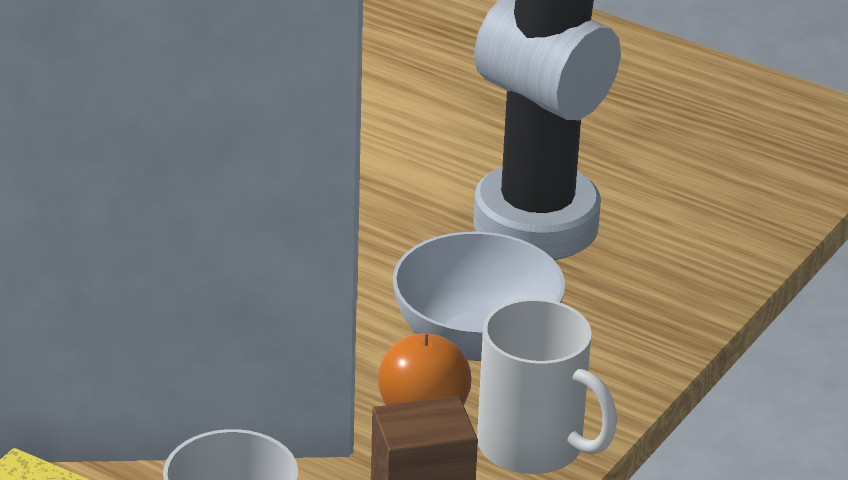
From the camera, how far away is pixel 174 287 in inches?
69.11

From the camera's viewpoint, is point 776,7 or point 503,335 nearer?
point 503,335

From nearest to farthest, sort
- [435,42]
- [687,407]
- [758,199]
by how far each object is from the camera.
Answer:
[687,407] < [758,199] < [435,42]

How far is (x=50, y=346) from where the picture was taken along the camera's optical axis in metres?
1.78

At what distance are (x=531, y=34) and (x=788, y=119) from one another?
1.221 ft

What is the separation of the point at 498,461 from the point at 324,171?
0.902 feet

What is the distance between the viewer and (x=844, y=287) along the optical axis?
140.08 inches

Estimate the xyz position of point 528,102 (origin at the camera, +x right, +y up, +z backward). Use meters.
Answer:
(0.082, 0.108, -2.000)

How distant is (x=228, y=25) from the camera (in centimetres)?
164.0

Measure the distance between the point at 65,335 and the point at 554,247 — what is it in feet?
1.49

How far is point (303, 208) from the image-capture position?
1.73 meters

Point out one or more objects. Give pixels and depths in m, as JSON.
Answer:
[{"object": "mug", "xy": [538, 394], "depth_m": 1.801}]

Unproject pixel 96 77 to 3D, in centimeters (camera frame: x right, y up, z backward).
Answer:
(-21.2, 10.5, -165.6)

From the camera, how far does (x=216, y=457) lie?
5.657 feet

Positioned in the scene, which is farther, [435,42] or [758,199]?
[435,42]

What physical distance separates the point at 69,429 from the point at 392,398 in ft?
0.77

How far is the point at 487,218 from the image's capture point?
2058mm

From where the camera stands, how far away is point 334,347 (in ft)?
5.88
